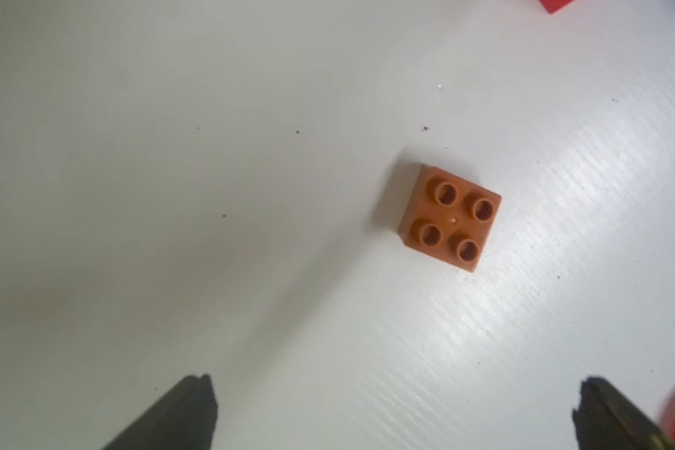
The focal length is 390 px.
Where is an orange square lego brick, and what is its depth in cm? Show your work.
Position in the image: (450, 220)
Edges: (433, 257), (463, 179)
Span in pixels = sqrt((463 - 433)**2 + (257 - 179)**2) = 84 px
Physical span ~ 3.1 cm
Distance from the camera = focal length * physical span / span in pixels = 390 * 3.1 / 84 = 14.4 cm
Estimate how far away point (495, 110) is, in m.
0.174
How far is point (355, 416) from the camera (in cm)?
17.5
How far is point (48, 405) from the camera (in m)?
0.157
